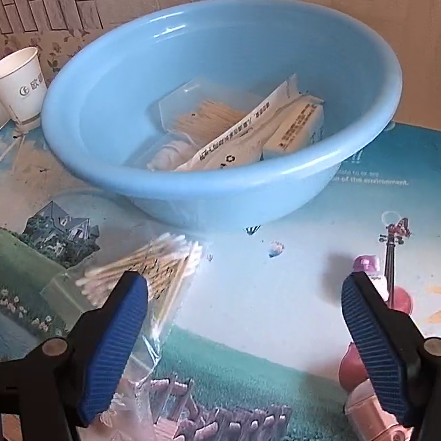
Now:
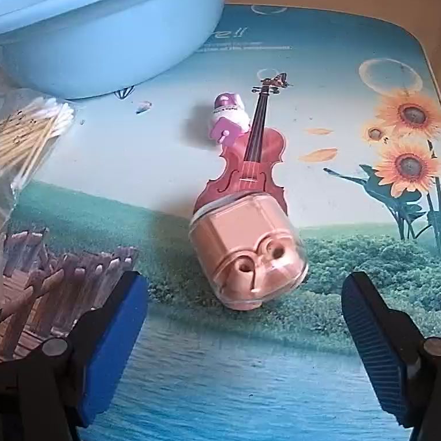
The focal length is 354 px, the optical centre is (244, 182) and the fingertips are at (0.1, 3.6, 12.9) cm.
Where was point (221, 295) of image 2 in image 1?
out of view
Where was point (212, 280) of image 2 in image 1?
out of view
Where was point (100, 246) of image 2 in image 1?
[253, 403]
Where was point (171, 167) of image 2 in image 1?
[313, 325]
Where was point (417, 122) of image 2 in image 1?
out of view
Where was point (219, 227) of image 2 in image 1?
[379, 408]
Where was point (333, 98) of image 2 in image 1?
out of view
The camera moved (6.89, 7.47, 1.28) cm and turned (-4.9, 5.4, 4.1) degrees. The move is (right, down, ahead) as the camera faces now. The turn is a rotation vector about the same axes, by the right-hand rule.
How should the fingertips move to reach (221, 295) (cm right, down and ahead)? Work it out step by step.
Match in image 1: out of view, so can't triangulate
Depth ≈ 13.0 cm
Right of the camera ≈ -0.9 cm
Down from the camera ≈ 4.3 cm
Offset = (right, down, depth) − fingertips = (-0.9, 4.3, 13.0) − (0.1, 3.6, 12.9) = (-1.0, 0.7, 0.1) cm
Is that point where the fingertips would close? yes
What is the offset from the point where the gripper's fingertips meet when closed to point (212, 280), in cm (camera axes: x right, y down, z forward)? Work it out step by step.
Match in image 1: out of view, so can't triangulate
Depth ≈ 13.3 cm
Right of the camera ≈ -1.3 cm
Down from the camera ≈ 3.8 cm
Offset = (right, down, depth) − fingertips = (-1.3, 3.8, 13.3) − (0.1, 3.6, 12.9) = (-1.4, 0.2, 0.4) cm
Is that point where the fingertips would close? yes
